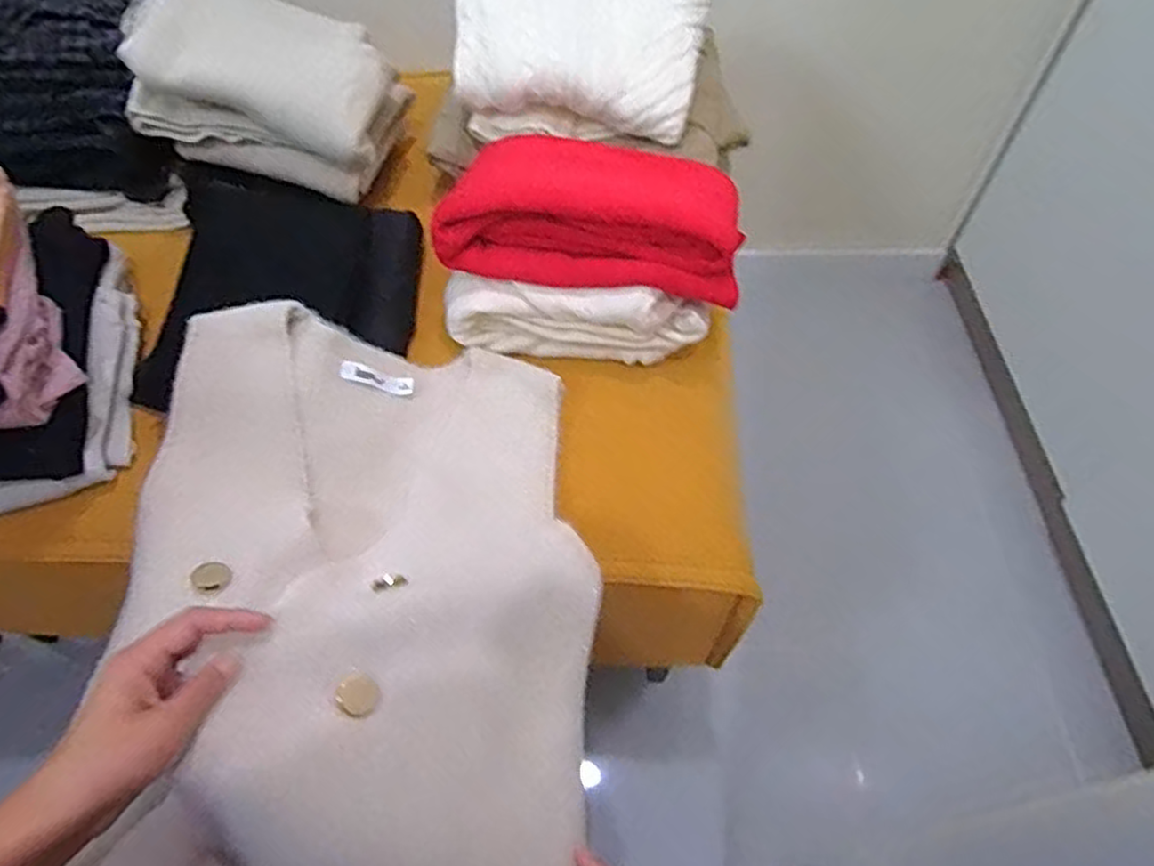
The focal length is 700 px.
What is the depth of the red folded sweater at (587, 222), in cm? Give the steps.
Opposite edges: (439, 202), (744, 237)
Real size ≈ 26.0 cm
Size in the image = sqrt((744 - 439)^2 + (237 - 202)^2) = 307 px
Depth = focal length * real size / size in the image = 700 * 26.0 / 307 = 59.3 cm
